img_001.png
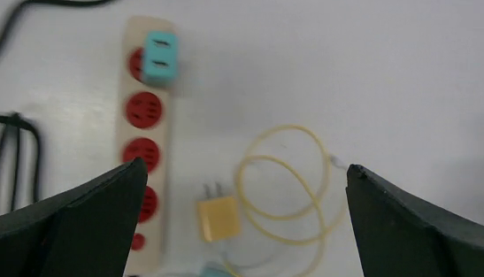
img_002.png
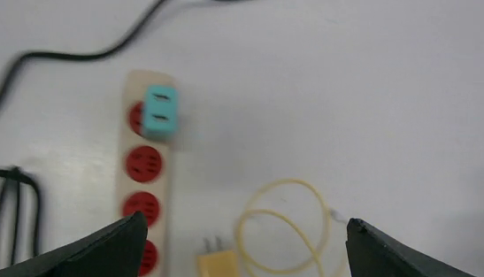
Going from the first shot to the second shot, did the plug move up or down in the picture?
down
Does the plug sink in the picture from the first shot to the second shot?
yes
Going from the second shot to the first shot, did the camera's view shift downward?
yes
